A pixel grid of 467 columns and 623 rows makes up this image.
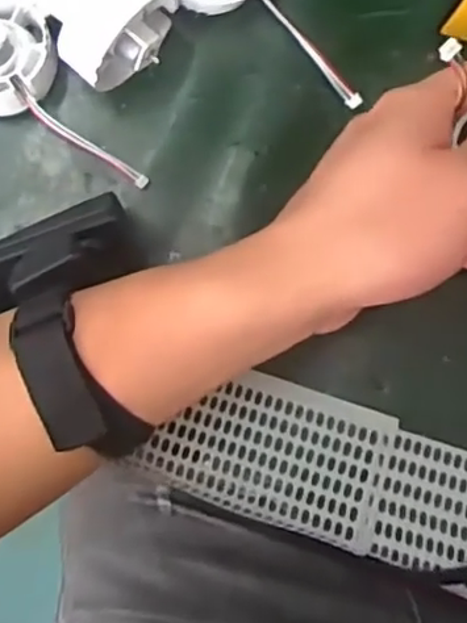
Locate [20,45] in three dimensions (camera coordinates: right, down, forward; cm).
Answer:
(-10.1, -12.6, 32.8)

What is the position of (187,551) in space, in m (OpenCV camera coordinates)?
(-0.034, 0.153, 0.520)

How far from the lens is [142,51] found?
31.4 centimetres

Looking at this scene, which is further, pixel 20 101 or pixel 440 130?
pixel 20 101

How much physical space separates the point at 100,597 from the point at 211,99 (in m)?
0.35

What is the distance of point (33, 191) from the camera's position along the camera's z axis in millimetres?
345

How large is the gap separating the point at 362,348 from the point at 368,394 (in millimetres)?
23

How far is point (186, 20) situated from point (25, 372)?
18.4 centimetres

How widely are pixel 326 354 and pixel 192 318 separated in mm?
103

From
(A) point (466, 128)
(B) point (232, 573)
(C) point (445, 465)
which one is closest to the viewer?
(A) point (466, 128)

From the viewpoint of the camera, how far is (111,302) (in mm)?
274

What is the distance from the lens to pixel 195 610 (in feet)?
1.68

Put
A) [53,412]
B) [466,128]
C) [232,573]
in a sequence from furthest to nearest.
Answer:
[232,573]
[466,128]
[53,412]

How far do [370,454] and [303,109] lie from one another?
151 mm

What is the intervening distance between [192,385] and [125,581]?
291 mm

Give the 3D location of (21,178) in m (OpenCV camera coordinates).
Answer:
(-0.102, -0.064, 0.345)

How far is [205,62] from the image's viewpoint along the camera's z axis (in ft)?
1.13

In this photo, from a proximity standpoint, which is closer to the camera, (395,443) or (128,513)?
(395,443)

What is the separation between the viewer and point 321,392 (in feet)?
1.11

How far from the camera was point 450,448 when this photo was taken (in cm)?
34.0

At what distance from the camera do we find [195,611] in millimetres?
512

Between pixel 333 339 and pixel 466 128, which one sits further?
pixel 333 339

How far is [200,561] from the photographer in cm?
51.4
